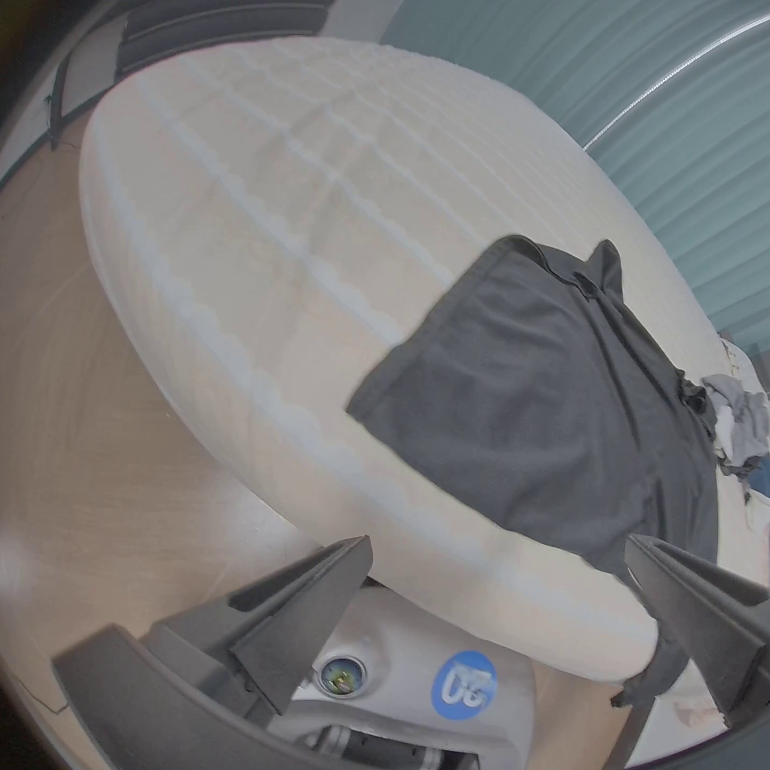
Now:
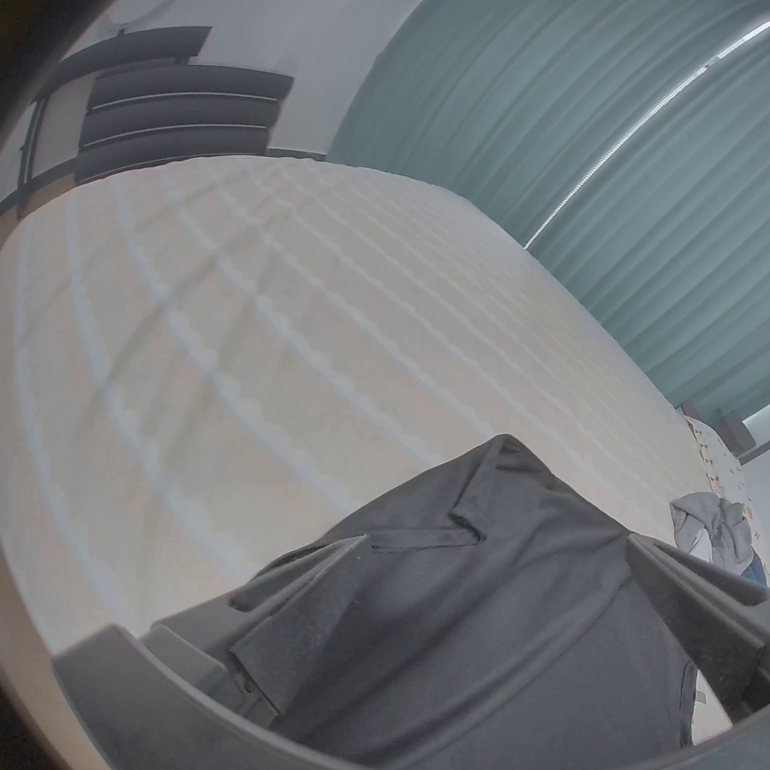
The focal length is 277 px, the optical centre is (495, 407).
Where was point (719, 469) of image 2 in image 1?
[746, 389]
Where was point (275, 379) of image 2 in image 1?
[417, 161]
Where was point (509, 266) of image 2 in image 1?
[570, 156]
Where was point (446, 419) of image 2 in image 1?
[532, 221]
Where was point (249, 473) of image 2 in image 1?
[406, 197]
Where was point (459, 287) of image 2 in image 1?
[532, 154]
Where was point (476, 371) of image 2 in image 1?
[550, 206]
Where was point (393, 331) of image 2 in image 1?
[490, 163]
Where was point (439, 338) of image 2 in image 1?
[522, 178]
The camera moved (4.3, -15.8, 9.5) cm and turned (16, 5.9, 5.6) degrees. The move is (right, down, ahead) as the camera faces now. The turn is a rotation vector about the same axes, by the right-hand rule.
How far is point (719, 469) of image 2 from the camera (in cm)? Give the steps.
Match in image 1: (746, 389)
Lens distortion: too large to triangulate
Depth by eye ~ 93.2 cm
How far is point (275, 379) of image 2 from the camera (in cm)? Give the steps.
Match in image 1: (417, 161)
Lens distortion: too large to triangulate
Depth by eye ~ 18.3 cm
